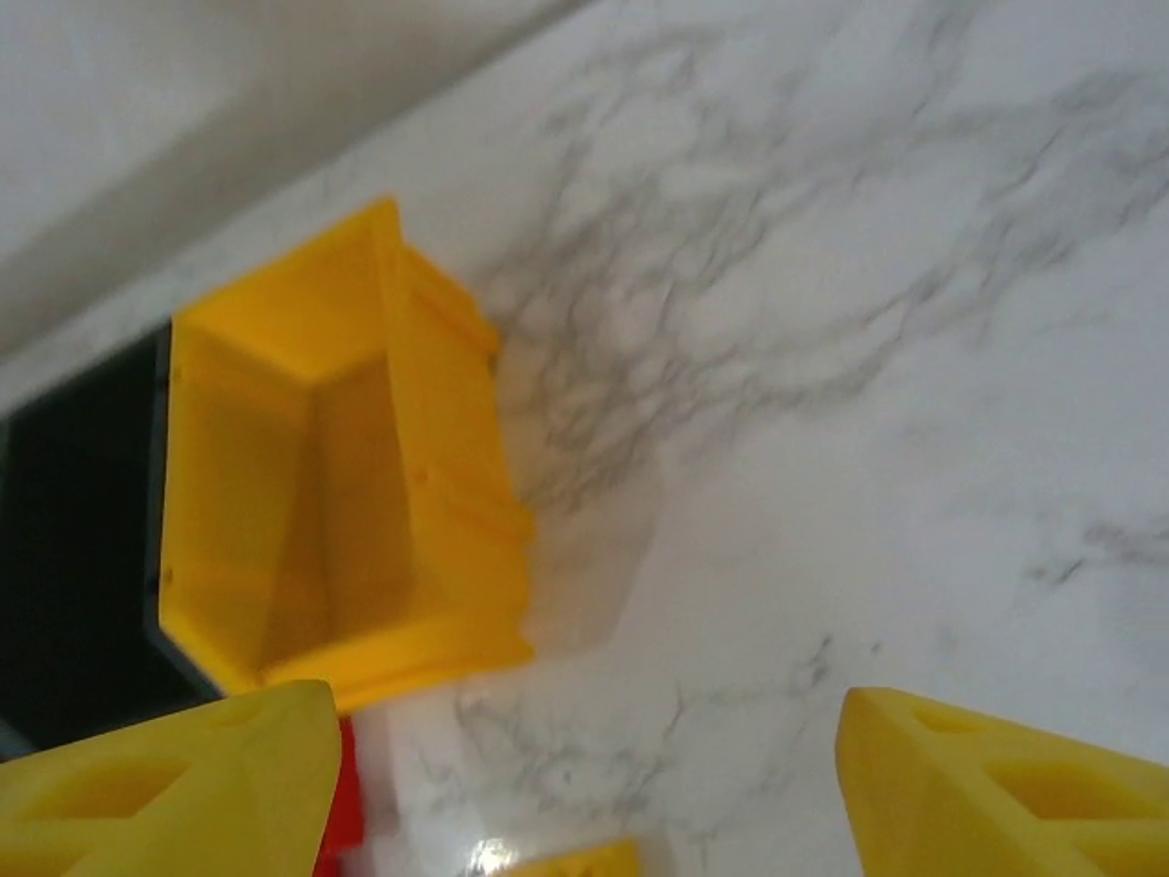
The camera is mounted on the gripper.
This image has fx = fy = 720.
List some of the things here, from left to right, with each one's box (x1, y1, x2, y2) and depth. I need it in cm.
1. black plastic bin: [0, 327, 217, 756]; 33.9 cm
2. yellow plastic bin: [159, 201, 532, 713]; 33.8 cm

